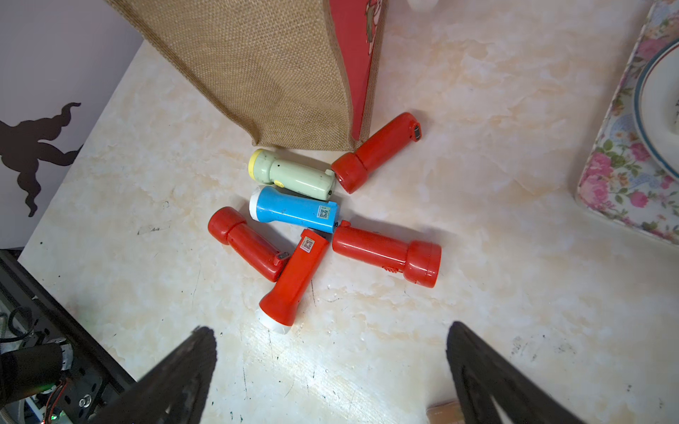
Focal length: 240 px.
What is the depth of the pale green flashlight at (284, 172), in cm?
34.2
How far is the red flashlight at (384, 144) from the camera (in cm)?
29.0
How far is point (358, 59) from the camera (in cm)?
25.3
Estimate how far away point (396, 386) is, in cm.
26.6
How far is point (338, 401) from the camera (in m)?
0.28
